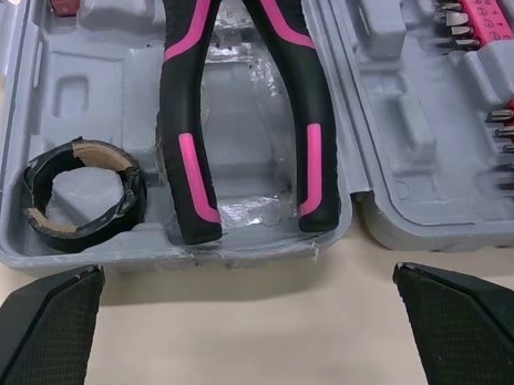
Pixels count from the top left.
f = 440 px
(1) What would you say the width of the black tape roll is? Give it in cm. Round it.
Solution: Approximately 4 cm.
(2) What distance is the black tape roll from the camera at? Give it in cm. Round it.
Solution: Approximately 16 cm.
